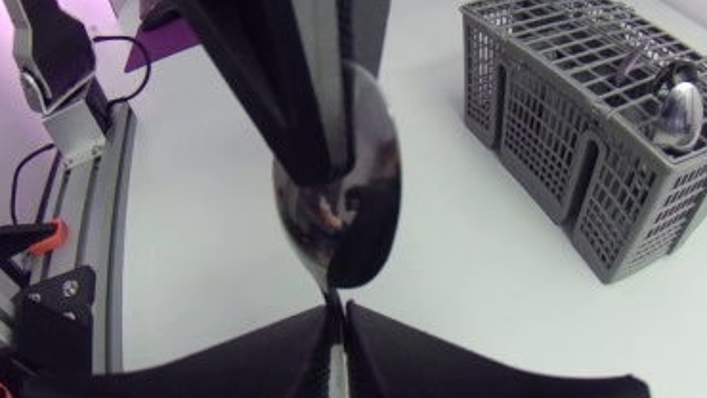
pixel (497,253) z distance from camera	30.1 cm.
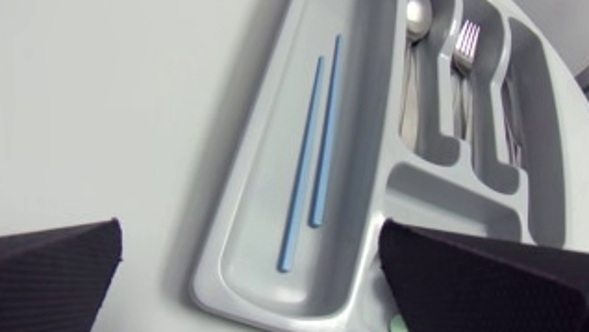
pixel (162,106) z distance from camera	27.0 cm.
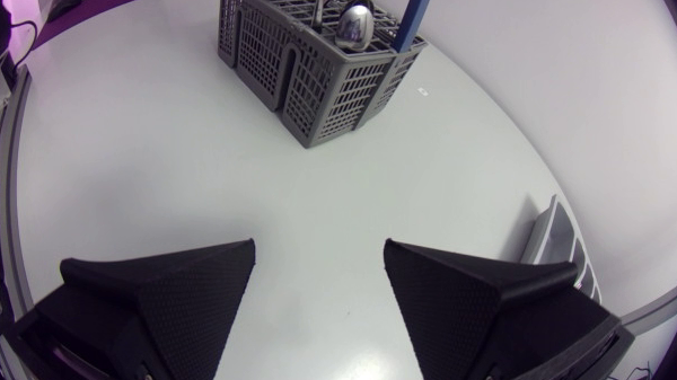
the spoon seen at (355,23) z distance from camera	16.2 cm.
